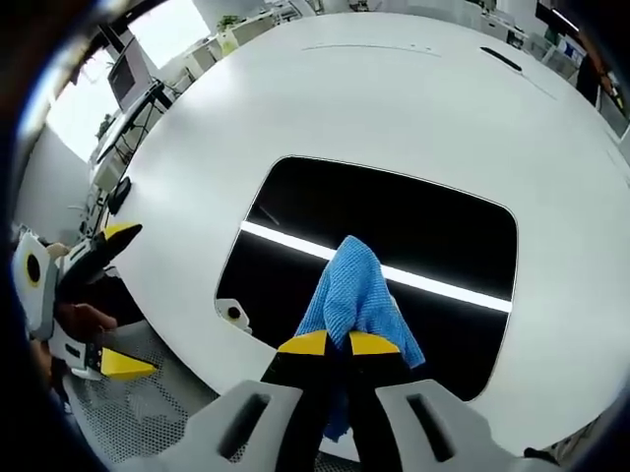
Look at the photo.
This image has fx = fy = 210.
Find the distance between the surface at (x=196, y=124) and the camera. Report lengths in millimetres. Roughly 283 millimetres.
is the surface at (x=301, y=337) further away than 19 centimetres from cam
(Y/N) N
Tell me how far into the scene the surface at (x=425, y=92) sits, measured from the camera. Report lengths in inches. It's about 7.7 inches away.
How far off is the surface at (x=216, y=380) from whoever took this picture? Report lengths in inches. About 5.4 inches.
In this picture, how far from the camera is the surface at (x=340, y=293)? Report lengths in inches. The surface at (x=340, y=293) sits about 4.1 inches away.
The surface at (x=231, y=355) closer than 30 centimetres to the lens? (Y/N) Y
